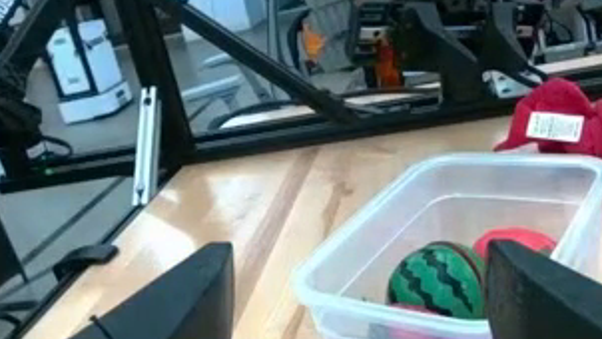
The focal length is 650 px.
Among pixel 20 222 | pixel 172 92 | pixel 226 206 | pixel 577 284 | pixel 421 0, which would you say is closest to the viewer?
pixel 577 284

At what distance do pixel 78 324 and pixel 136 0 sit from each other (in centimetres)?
39.8

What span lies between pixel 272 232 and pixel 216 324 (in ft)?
1.626

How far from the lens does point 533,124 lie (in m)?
0.557

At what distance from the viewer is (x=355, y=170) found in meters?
0.675

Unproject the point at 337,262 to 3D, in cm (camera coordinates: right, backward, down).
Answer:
(2.0, -36.3, 5.2)

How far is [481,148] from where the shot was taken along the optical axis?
2.126ft

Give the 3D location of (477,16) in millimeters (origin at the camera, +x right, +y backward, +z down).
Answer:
(154, -563, -134)

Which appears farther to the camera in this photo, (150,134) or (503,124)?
(150,134)

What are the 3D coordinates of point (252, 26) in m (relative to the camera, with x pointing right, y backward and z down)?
(-0.367, -4.795, -1.066)

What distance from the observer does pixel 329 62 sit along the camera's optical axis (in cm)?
302.7

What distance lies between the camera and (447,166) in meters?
0.418

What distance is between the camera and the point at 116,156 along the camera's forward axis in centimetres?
87.9

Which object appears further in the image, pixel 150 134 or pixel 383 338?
pixel 150 134

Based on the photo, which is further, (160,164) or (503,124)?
(160,164)

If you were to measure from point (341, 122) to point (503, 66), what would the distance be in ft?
0.844

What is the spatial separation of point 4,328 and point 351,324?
355 millimetres

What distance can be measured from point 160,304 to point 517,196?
0.350 metres

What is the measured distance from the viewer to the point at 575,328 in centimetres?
7.7

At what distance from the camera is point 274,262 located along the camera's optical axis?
0.529 m

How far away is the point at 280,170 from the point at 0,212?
266.5 cm

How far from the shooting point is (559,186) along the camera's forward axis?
14.70 inches

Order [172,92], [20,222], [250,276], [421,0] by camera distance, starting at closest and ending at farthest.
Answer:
[250,276]
[421,0]
[172,92]
[20,222]
